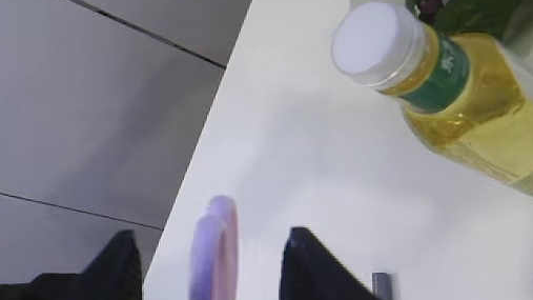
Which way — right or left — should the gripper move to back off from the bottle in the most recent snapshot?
left

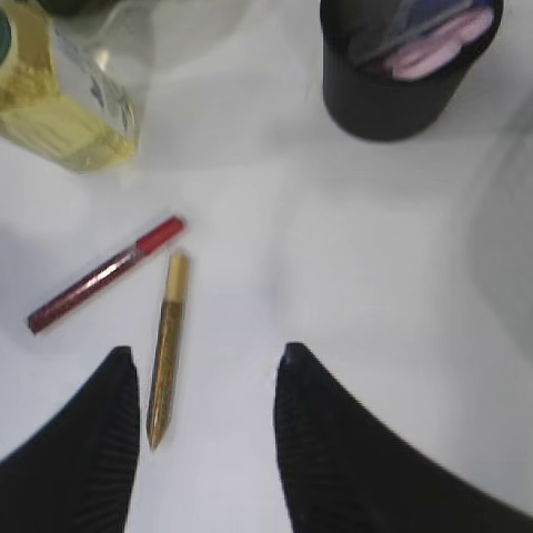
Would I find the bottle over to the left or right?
left

